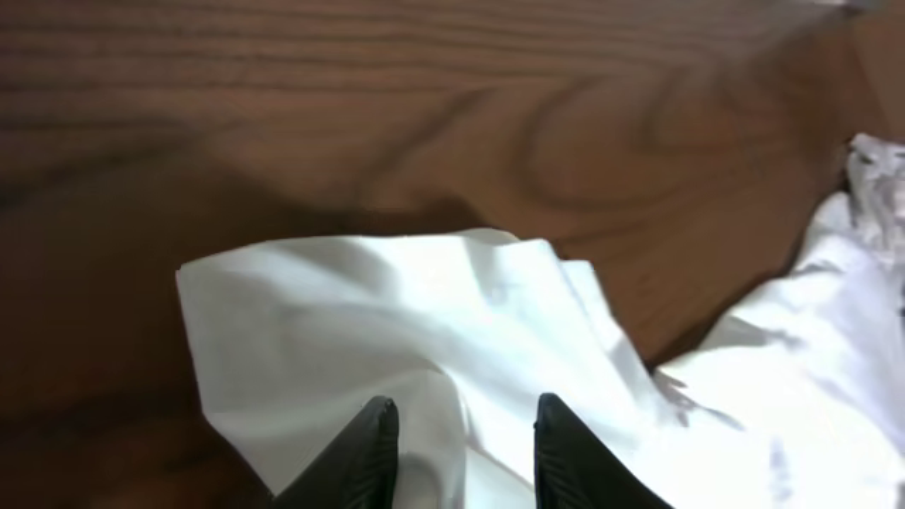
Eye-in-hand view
[INFO] lens-to-white cloth at [457, 324] distance: 5.7 inches
